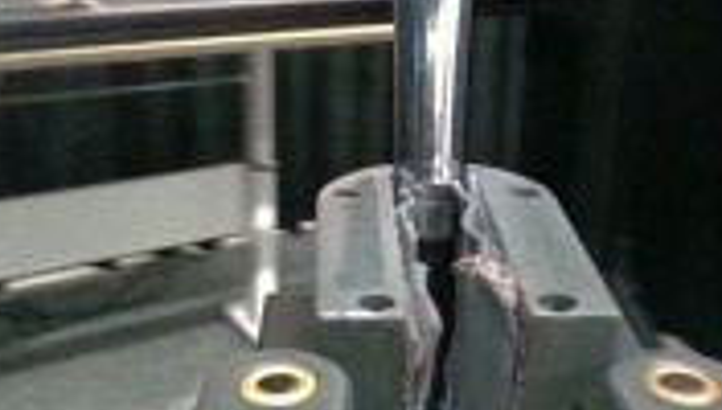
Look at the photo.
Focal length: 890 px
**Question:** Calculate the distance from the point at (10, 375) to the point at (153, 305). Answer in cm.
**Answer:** About 40 cm.

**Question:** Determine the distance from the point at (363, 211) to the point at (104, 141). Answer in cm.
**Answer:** About 201 cm.

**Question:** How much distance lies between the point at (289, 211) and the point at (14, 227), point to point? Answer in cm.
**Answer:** About 96 cm.

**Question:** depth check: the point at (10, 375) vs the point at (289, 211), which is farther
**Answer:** The point at (289, 211).

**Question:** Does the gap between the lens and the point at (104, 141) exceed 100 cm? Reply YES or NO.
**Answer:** YES.

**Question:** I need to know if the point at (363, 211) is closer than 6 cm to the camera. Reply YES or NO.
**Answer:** NO.

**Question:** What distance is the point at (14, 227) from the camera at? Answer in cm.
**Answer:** About 162 cm.

